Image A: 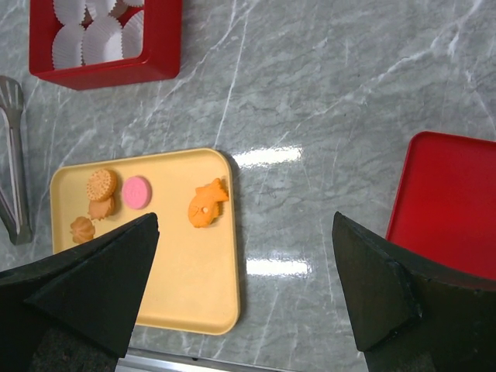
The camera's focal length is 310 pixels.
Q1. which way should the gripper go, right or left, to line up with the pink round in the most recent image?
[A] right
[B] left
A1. [B]

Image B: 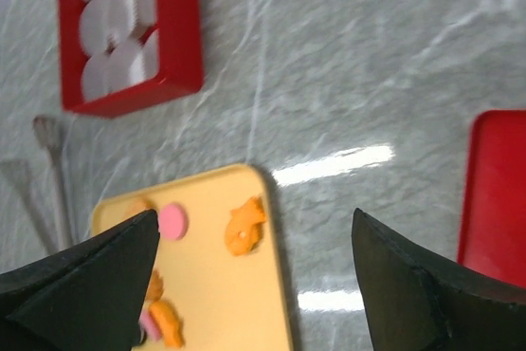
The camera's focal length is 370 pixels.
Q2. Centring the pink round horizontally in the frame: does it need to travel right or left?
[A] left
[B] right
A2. [B]

